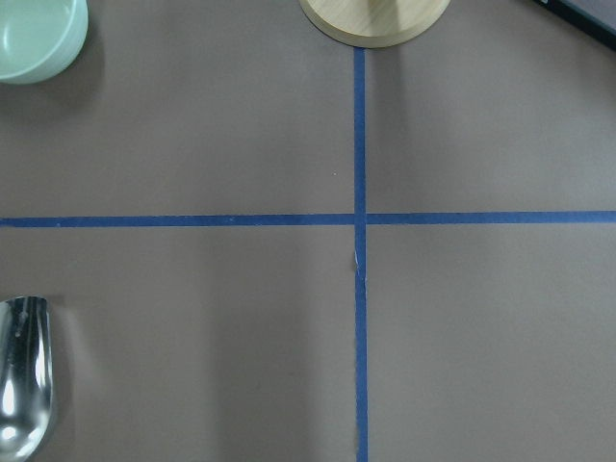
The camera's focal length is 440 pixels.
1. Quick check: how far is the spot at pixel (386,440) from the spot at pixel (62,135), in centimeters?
41.4 cm
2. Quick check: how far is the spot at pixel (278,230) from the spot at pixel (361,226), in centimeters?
7.5 cm
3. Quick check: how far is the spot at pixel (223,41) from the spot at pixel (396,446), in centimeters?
39.8 cm
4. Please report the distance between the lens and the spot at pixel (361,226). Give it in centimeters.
39.9 cm
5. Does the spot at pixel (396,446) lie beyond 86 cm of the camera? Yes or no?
no
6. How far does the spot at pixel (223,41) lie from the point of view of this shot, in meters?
0.420 m
